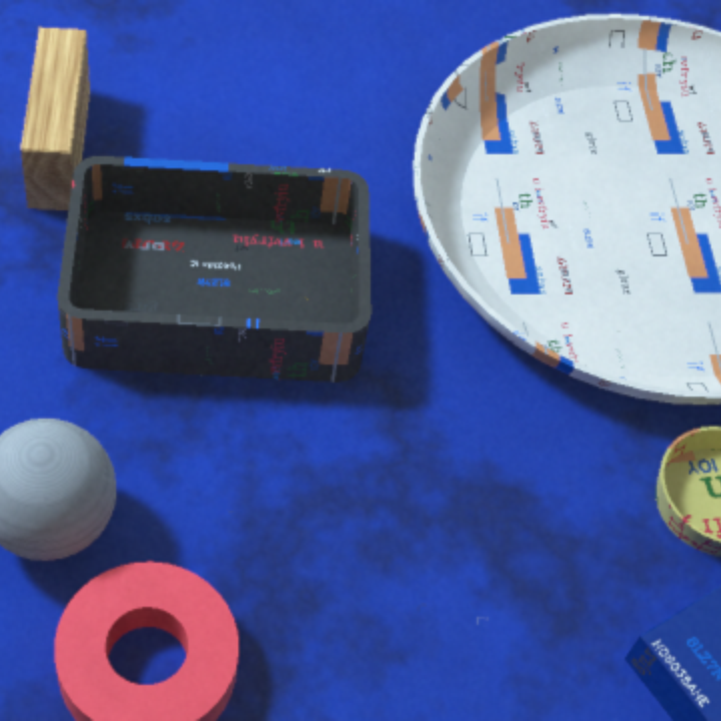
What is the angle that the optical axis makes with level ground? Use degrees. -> Approximately 55 degrees
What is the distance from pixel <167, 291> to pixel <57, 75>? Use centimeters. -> Approximately 11.9 centimeters
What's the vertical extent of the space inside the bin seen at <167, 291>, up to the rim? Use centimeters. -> Approximately 3.4 centimeters
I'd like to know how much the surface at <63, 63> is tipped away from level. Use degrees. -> Approximately 0 degrees
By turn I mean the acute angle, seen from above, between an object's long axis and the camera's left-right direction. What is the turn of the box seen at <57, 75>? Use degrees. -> Approximately 89 degrees
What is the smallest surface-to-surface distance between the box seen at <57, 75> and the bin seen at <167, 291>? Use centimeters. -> Approximately 0.5 centimeters
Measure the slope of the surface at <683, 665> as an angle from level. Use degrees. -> Approximately 1 degree
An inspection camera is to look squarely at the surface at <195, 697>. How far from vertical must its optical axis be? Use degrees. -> Approximately 0 degrees
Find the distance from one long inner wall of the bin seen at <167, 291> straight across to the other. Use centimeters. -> Approximately 8.3 centimeters
